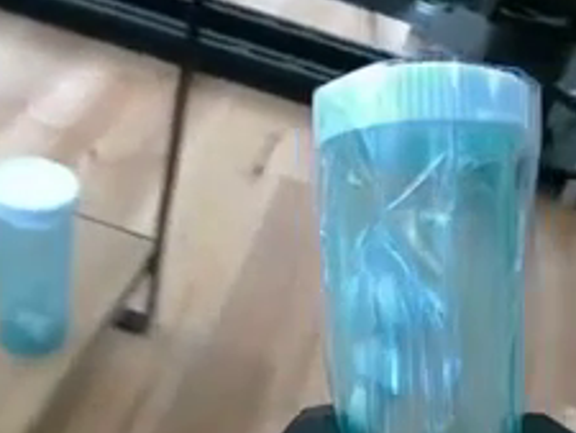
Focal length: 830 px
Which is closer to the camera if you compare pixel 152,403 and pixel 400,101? pixel 400,101
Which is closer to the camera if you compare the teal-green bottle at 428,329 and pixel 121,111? teal-green bottle at 428,329
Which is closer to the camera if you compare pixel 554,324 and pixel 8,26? pixel 554,324
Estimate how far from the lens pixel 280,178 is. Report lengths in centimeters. 47.5
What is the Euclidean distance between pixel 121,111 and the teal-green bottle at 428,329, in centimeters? 42.5
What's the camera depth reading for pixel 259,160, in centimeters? 48.5
